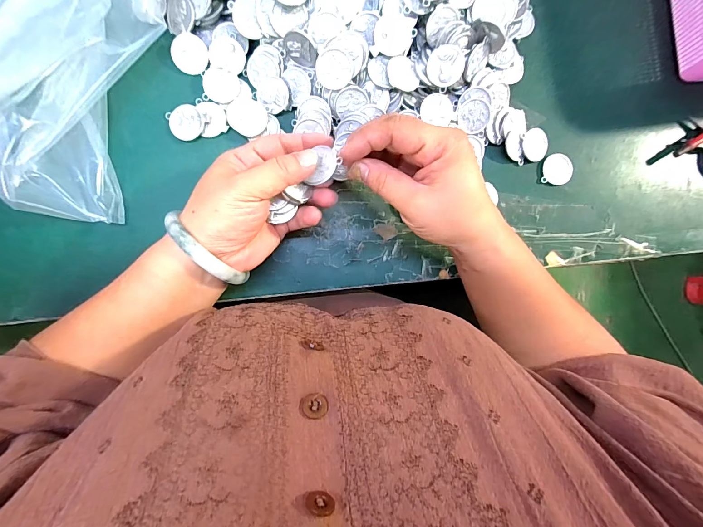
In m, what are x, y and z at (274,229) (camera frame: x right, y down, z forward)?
(-0.060, -0.026, 0.256)

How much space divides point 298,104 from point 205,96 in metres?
0.08

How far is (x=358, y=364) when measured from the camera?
193 millimetres

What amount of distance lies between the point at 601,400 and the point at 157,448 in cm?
24.1

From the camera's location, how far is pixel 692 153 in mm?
331

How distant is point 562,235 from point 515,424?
0.734 ft

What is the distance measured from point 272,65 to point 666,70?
379 millimetres

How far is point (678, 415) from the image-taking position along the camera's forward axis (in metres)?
0.22

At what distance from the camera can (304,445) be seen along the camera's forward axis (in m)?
0.16

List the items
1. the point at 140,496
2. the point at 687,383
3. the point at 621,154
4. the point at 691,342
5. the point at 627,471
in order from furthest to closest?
the point at 691,342 > the point at 621,154 > the point at 687,383 > the point at 627,471 > the point at 140,496

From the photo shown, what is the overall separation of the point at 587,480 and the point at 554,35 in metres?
0.37

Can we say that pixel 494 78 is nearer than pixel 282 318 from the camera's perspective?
No

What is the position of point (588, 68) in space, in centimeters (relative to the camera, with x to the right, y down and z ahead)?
(23.1, -18.9, 32.2)

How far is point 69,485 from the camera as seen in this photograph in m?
0.14

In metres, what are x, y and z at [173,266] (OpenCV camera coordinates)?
(-0.115, 0.002, 0.213)

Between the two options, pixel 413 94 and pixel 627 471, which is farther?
pixel 413 94

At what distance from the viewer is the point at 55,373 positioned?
20.3cm

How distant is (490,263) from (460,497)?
5.68 inches

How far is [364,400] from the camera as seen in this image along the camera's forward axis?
17.4 cm

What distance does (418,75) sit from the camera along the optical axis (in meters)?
0.28

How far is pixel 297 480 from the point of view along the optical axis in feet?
0.49

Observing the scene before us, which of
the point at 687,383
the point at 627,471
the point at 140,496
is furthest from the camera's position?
the point at 687,383

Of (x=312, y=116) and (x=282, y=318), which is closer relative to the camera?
(x=282, y=318)
